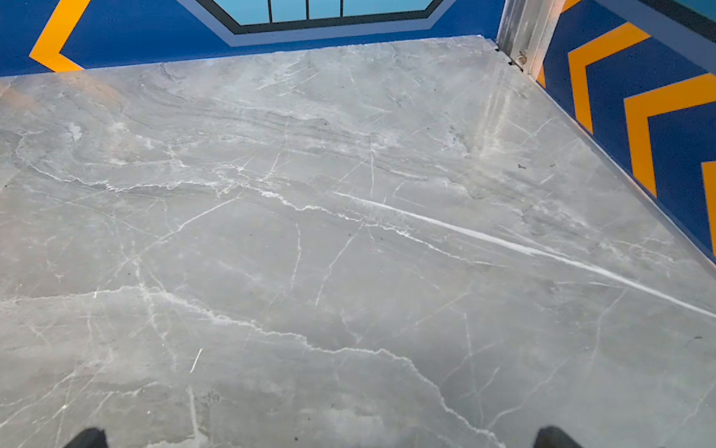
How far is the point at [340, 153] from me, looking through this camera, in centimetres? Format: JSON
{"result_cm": 30.0}

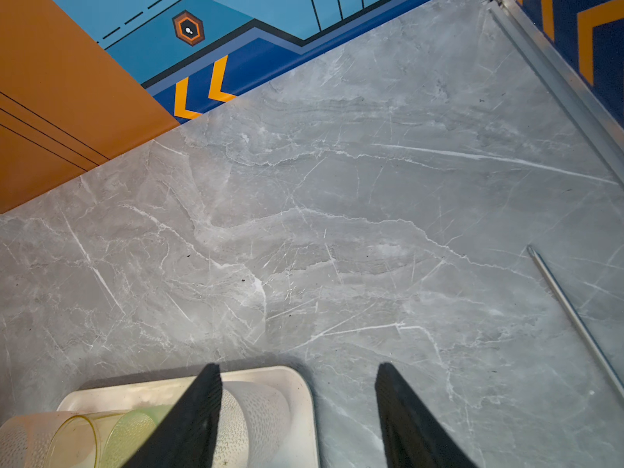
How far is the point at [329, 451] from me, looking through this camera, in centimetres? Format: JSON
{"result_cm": 25.6}

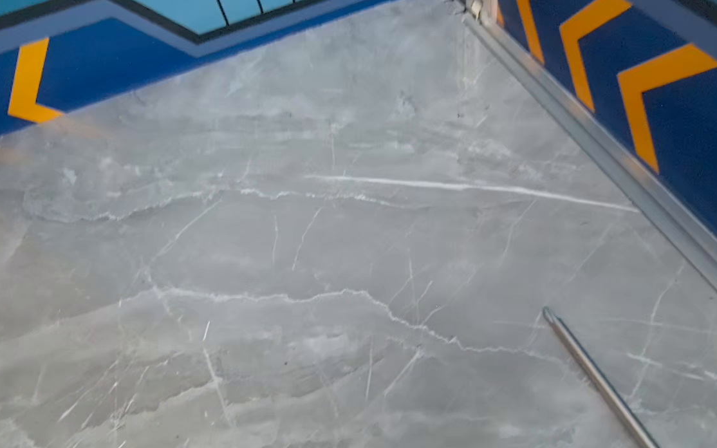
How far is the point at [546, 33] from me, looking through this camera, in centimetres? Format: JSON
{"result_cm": 42.7}

